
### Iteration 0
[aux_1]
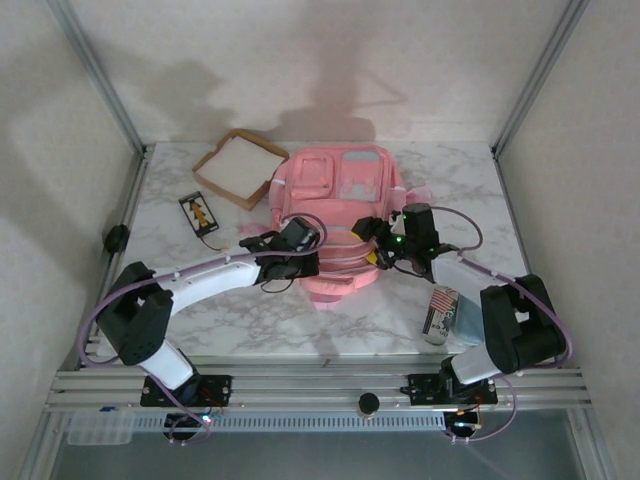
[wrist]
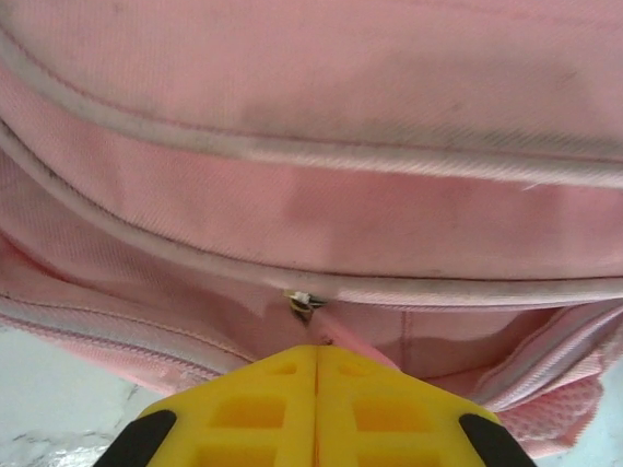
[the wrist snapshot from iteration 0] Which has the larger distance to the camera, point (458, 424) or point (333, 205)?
point (333, 205)


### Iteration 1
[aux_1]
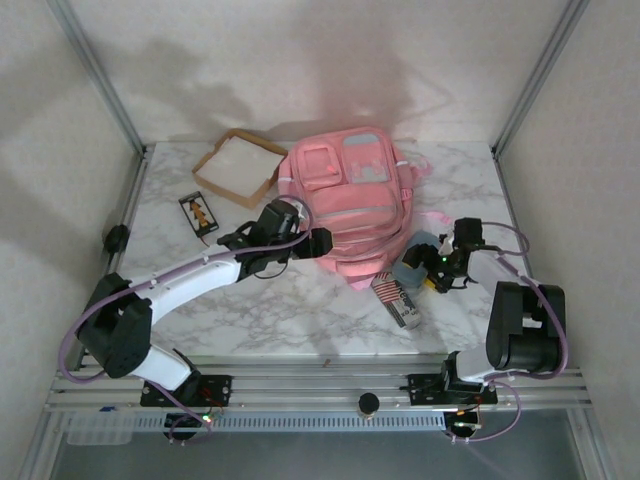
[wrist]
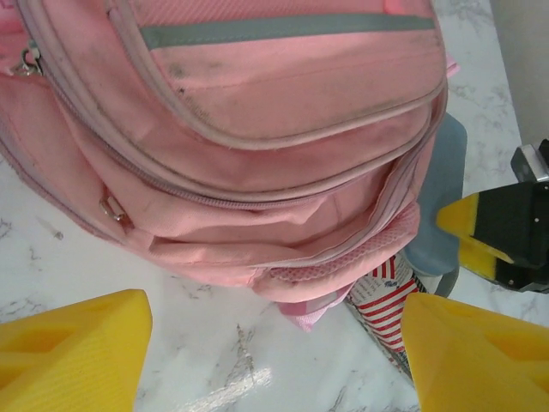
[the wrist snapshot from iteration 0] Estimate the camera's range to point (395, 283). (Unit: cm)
approximately 9.0 cm

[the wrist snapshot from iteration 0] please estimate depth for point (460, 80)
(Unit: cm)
approximately 7.8 cm

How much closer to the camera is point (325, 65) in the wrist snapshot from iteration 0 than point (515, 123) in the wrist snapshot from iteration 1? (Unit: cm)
43.7 cm

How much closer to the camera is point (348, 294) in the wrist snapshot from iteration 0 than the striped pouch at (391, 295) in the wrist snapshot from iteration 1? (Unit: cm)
18.2 cm

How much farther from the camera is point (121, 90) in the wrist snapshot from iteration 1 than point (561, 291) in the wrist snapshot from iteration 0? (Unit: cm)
4.0 cm

